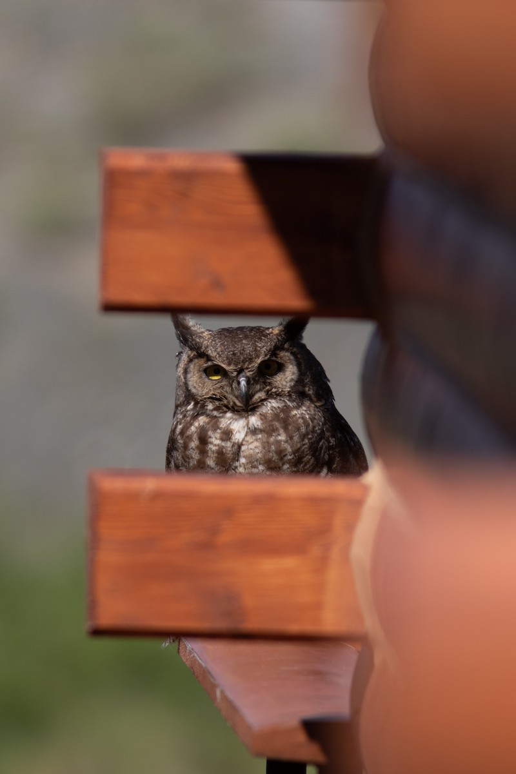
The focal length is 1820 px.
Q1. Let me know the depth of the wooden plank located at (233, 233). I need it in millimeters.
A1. 1654mm

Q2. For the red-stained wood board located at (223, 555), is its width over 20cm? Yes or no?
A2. no

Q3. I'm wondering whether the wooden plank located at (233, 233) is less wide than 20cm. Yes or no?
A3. yes

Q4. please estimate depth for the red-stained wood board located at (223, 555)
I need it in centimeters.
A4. 162.2cm

